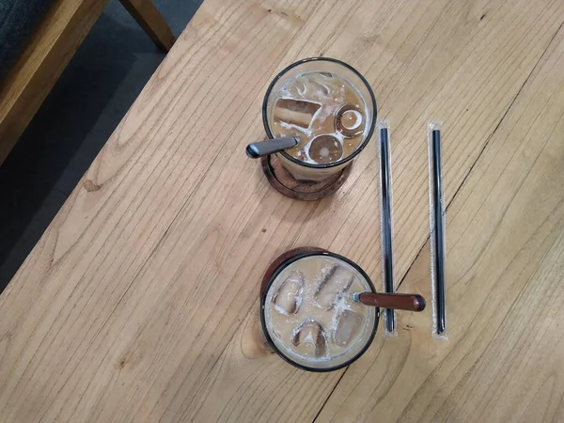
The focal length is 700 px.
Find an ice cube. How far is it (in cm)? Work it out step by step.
Pixel: (295, 111)
Endpoints: (274, 110), (314, 113)
Size in the image = sqrt((314 - 274)^2 + (113 - 110)^2) = 40 px
Physical size ≈ 3.6 cm
Distance = focal length * physical size / size in the image = 700 * 3.6 / 40 = 63.0 cm
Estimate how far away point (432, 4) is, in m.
0.68
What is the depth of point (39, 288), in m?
0.64
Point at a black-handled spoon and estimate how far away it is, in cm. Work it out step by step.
Pixel: (271, 147)
Endpoints: (245, 151), (299, 139)
Size in the image = sqrt((299 - 245)^2 + (151 - 139)^2) = 55 px
Physical size ≈ 4.3 cm
Distance = focal length * physical size / size in the image = 700 * 4.3 / 55 = 54.7 cm
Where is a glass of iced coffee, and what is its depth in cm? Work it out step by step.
Pixel: (320, 116)
Endpoints: (317, 180), (321, 57)
Size in the image = sqrt((321 - 317)^2 + (180 - 57)^2) = 123 px
Physical size ≈ 11.0 cm
Distance = focal length * physical size / size in the image = 700 * 11.0 / 123 = 62.6 cm
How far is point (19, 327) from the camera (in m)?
0.64
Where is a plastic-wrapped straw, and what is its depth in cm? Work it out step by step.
Pixel: (436, 228)
Endpoints: (434, 121), (440, 336)
Size in the image = sqrt((440 - 434)^2 + (336 - 121)^2) = 215 px
Physical size ≈ 20.1 cm
Distance = focal length * physical size / size in the image = 700 * 20.1 / 215 = 65.4 cm
